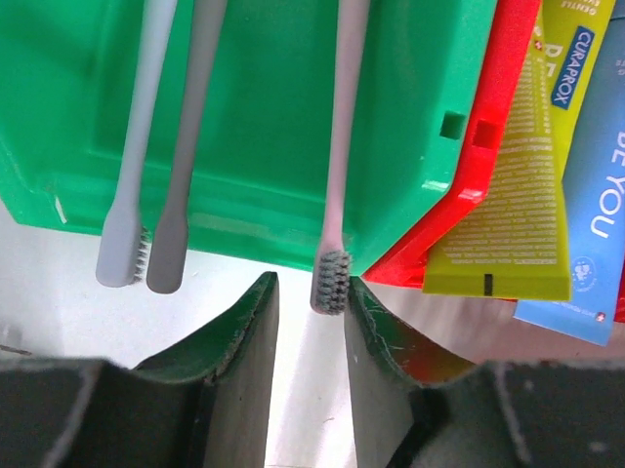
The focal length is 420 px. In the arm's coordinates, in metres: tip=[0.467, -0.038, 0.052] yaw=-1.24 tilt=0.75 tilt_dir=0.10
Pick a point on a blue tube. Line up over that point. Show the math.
Blue tube: pixel (600, 179)
Spot straight below the gripper: (310, 288)
Error right in the picture ≈ 0.111 m
Error up in the picture ≈ 0.037 m
Picture right, in the arm's axes = (cos(yaw), sin(yaw)) = (cos(-1.24), sin(-1.24)) = (0.325, -0.946)
Picture up, in the arm's axes = (-sin(yaw), cos(yaw)) = (0.946, 0.325)
Move = error right × picture right + error up × picture up = 0.111 × (0.325, -0.946) + 0.037 × (0.946, 0.325) = (0.071, -0.093) m
New position = tip + move = (0.467, -0.038) + (0.071, -0.093) = (0.538, -0.131) m
Length of the move = √(0.071² + (-0.093)²) = 0.117 m
Lined up already (within 0.02 m)? 0.117 ≥ 0.02, so no
